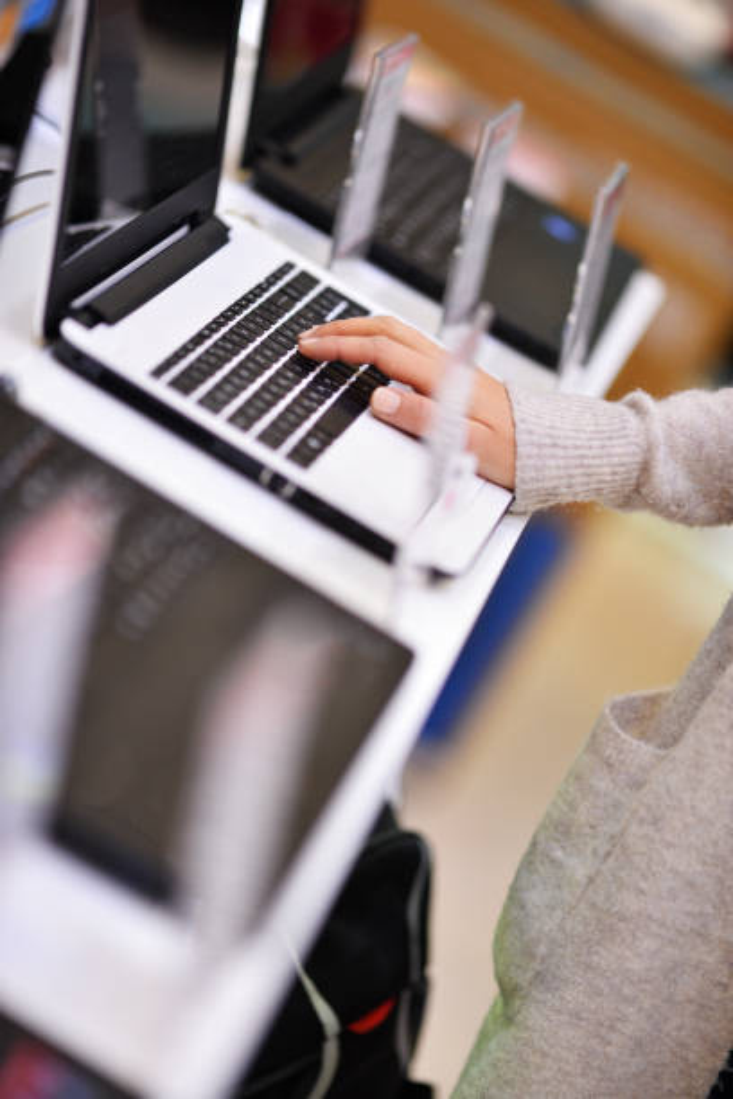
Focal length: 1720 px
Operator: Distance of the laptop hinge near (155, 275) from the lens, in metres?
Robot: 1.517 metres, roughly.
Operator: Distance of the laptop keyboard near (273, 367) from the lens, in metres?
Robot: 1.512 metres, roughly.
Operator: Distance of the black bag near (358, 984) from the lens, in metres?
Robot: 1.654 metres, roughly.
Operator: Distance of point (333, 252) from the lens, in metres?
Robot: 1.772 metres, roughly.
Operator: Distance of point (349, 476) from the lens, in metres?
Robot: 1.454 metres, roughly.
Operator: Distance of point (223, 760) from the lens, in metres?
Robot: 1.231 metres, roughly.
